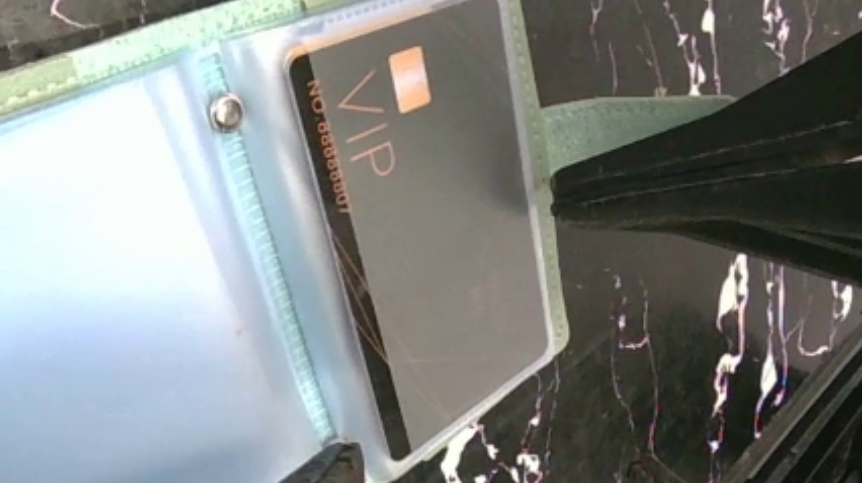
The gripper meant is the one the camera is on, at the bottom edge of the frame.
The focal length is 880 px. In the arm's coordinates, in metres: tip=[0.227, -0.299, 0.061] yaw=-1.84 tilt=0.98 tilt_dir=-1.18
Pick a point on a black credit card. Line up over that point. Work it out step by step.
Black credit card: pixel (440, 227)
Where the gripper would land: (332, 407)
Gap right in the image: about 0.028 m
Gap up in the image: about 0.033 m
Image right, in the arm's axes = (cos(yaw), sin(yaw)) = (cos(-1.84), sin(-1.84)) = (-0.266, -0.964)
Image up, in the arm's axes = (-sin(yaw), cos(yaw)) = (0.964, -0.266)
Move = gap right * image right + gap up * image up = 0.028 * (-0.266, -0.964) + 0.033 * (0.964, -0.266) = (0.024, -0.036) m
Target = tip + move = (0.227, -0.299) + (0.024, -0.036) = (0.251, -0.335) m
Length of the move = sqrt(0.024^2 + (-0.036)^2) = 0.043 m
Lined up to begin with (within 0.02 m)? 0.043 >= 0.02, so no
